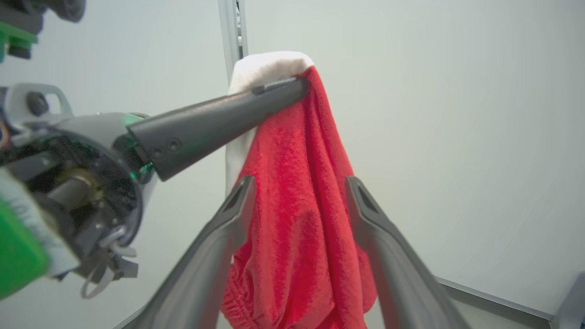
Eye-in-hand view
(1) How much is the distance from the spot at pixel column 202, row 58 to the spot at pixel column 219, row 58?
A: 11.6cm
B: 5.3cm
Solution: B
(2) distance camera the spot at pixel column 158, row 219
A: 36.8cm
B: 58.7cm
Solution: B
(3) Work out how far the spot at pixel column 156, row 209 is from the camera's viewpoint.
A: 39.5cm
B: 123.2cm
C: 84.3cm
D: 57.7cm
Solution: D
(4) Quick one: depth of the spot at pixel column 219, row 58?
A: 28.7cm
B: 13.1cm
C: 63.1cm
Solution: C
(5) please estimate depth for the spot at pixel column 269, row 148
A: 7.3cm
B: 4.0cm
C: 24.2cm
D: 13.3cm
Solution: D
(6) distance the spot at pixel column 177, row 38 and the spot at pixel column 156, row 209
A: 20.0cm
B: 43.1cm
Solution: B
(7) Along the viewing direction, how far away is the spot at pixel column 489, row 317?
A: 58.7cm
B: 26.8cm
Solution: A
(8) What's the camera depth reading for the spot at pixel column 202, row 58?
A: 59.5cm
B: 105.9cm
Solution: A
